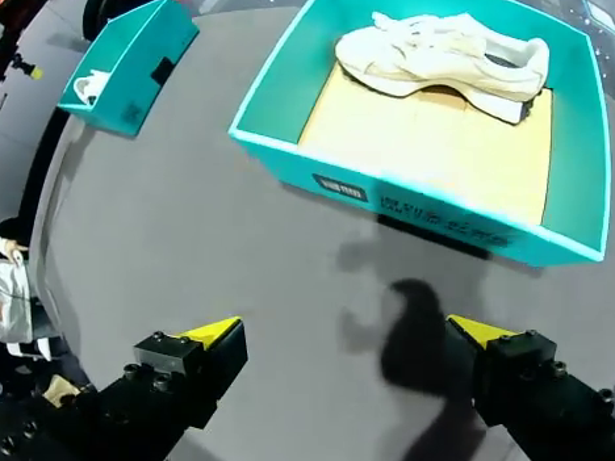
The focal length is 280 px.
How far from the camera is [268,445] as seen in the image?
332mm

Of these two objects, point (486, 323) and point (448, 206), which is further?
point (486, 323)

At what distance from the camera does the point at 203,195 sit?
0.422 metres

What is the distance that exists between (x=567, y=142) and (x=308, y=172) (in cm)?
32.7

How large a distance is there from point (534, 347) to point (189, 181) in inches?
18.75

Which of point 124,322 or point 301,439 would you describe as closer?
point 301,439

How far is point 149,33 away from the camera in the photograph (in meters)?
0.404

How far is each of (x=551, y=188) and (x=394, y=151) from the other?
0.220m

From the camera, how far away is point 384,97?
35.0 centimetres

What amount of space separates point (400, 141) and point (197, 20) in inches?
25.25

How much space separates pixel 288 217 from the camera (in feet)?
1.220

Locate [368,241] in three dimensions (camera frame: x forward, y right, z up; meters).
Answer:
(0.336, 0.074, -0.013)

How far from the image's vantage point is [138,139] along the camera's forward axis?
19.96 inches

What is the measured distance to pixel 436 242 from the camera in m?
0.310

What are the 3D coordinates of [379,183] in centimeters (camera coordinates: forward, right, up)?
(21.2, 5.6, 3.7)

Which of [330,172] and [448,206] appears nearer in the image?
[448,206]

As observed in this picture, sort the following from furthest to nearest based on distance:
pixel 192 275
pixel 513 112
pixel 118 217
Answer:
pixel 118 217 > pixel 192 275 > pixel 513 112

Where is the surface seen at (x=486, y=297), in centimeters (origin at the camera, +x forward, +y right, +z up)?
(28.1, 21.4, -8.4)

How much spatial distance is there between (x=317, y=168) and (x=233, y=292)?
22.8 centimetres

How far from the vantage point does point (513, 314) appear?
0.266m

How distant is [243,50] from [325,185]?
14.79 inches

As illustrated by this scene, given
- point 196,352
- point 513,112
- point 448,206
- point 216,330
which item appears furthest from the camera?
point 513,112

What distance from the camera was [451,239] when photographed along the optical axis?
0.304 m
